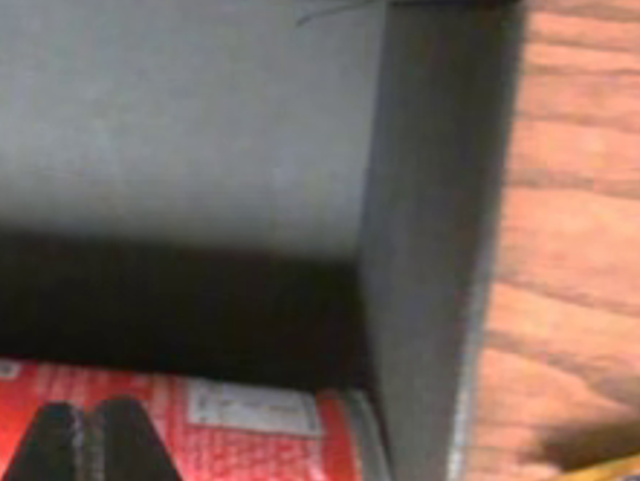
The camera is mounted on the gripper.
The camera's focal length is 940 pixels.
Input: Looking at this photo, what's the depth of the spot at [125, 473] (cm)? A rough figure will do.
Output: 8 centimeters.
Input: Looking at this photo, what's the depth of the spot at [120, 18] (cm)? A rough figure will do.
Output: 20 centimeters.
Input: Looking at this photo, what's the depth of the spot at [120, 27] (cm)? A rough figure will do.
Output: 20 centimeters.
